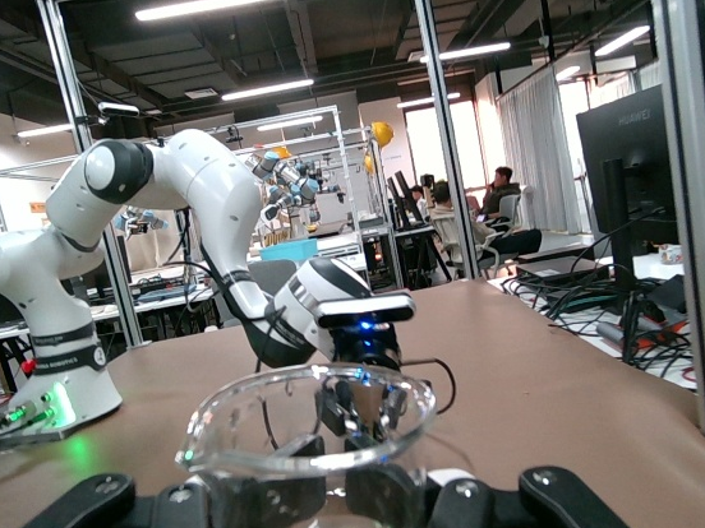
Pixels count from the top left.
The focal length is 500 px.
Camera-wise, pixel (419, 513) or pixel (98, 197), which is closer? Format: JSON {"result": "pixel (419, 513)"}
Which is the far one, pixel (305, 375) or pixel (50, 481)? Format: JSON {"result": "pixel (50, 481)"}
From this vantage point, how far off is pixel (328, 425) in cm? Format: JSON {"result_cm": 15.4}
Please compare pixel (498, 296) and pixel (438, 348) and say which is nearer to the camera. Format: JSON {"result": "pixel (438, 348)"}
Q: distance between pixel (498, 296) and pixel (419, 513) in cm? Format: JSON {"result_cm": 130.0}
